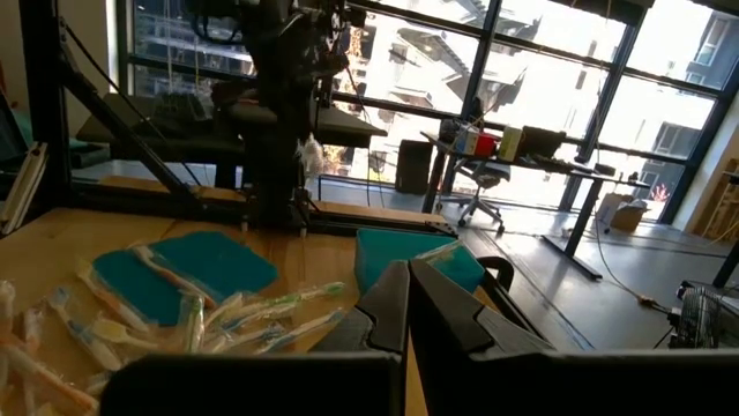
**How far off is the spot at column 642, row 257 from whoever took this picture?**
3.47 m

**nearer the camera? the spot at column 694, row 157 or the spot at column 607, row 357**
the spot at column 607, row 357

**which is nearer, the spot at column 691, row 78 or the spot at column 230, row 68**
the spot at column 230, row 68

**Tell me how far into the scene the spot at column 570, row 31 sits, measured from the camera.**
3.55 m

**Estimate the camera's range to the spot at column 721, row 156.**
4.15 m

**In the actual world, the spot at column 607, row 357 is how far from the spot at column 691, row 78?**
5.29 m

